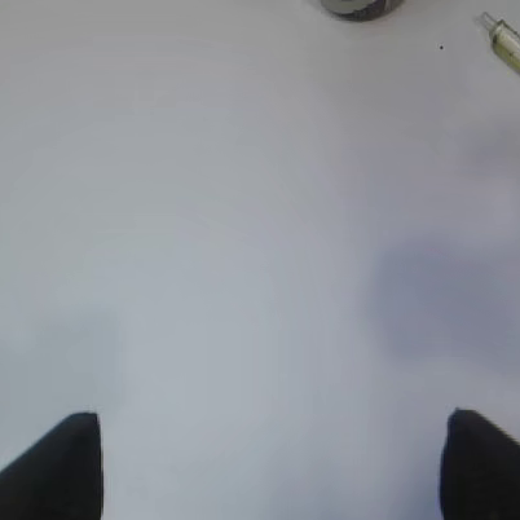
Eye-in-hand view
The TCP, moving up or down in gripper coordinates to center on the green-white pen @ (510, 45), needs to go 3 inches up.
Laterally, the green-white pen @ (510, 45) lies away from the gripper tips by 6 inches to the right.
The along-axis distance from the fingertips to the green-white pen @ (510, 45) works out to 12 inches.
